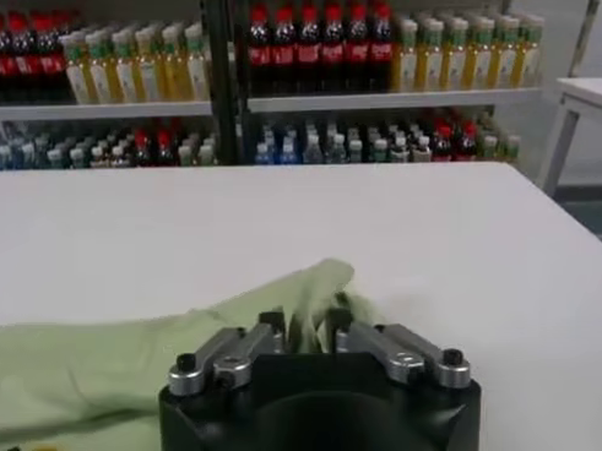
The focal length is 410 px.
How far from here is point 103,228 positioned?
440mm

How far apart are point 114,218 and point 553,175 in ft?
3.790

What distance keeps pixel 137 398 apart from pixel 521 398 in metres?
0.236

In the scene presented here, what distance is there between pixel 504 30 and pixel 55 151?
4.664ft

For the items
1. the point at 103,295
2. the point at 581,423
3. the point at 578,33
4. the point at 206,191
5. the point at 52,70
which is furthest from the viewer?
the point at 52,70

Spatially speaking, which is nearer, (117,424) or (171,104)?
(117,424)

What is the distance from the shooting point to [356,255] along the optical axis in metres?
0.388

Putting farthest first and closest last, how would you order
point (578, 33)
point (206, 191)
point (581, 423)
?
point (578, 33), point (206, 191), point (581, 423)

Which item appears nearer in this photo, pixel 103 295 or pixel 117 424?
pixel 117 424

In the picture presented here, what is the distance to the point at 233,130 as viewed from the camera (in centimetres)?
119.0

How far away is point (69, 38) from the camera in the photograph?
3.819 feet

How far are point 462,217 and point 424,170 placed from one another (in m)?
0.124

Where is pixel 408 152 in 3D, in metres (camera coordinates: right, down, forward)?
(0.345, -0.234, 1.311)

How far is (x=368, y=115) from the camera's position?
148.0 centimetres

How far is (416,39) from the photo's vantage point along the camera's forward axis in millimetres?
1189

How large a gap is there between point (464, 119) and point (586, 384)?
1242 mm

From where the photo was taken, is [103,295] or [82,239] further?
[82,239]

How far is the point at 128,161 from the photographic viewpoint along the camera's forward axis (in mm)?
1320

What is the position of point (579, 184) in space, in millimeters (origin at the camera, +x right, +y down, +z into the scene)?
(1414, -208, 2070)

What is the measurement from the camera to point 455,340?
0.964 feet

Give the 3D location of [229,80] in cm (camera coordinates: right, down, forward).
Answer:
(-19.7, -40.0, 112.0)

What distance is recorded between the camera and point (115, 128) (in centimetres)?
149.9

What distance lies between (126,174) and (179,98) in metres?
0.758
